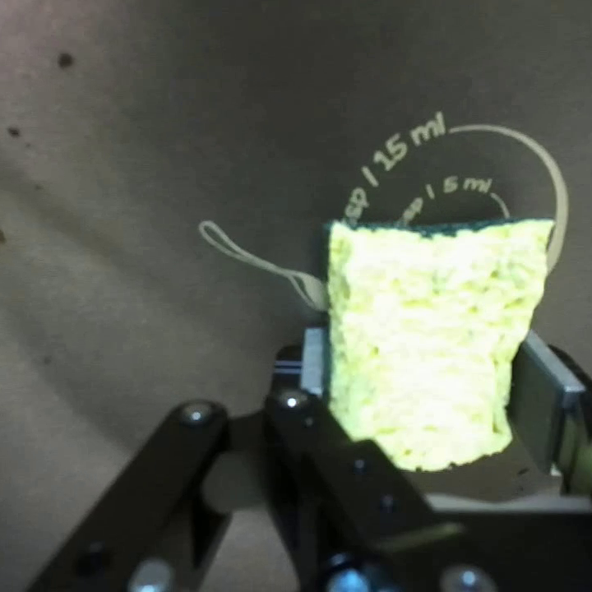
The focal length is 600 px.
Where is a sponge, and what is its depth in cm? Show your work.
Position in the image: (437, 304)
Edges: (331, 346), (518, 345)
Apparent size = √((518 - 331)² + (346 - 345)²) = 187 px
Actual size ≈ 4.6 cm
Distance = focal length · actual size / apparent size = 600 · 4.6 / 187 = 14.8 cm
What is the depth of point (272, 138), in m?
0.138
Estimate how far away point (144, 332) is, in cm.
16.2
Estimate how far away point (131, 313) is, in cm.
15.9
